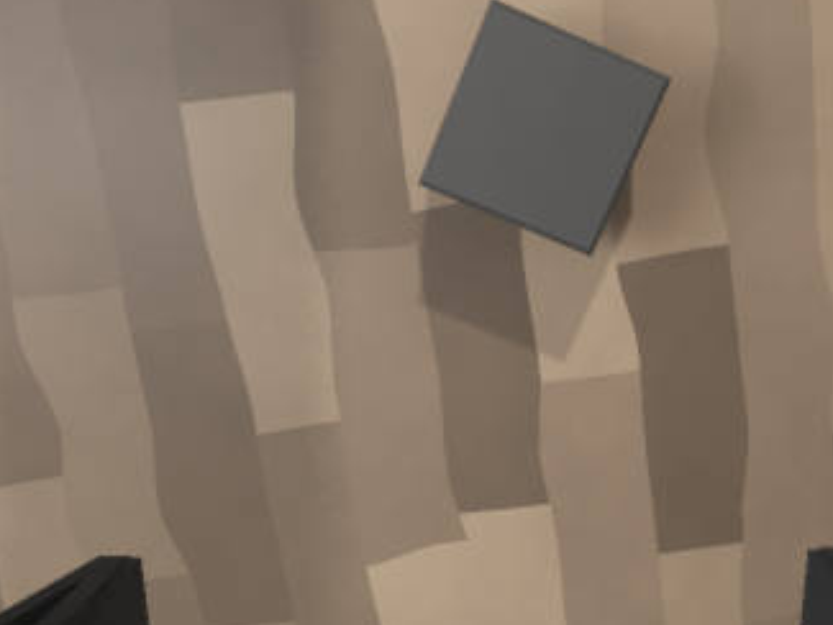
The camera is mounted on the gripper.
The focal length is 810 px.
Query: Which way is the block at (542, 129) from the hand, and how far along each of the hand's axes?
Result: 15 mm right, 59 mm up, 89 mm forward
Query: Is the spot at pixel (334, 78) on the gripper's line, within 33 mm?
Result: no
Query: Please estimate how far the spot at pixel (334, 78) lies ahead of the gripper tips along its pointing axis.
Result: 133 mm
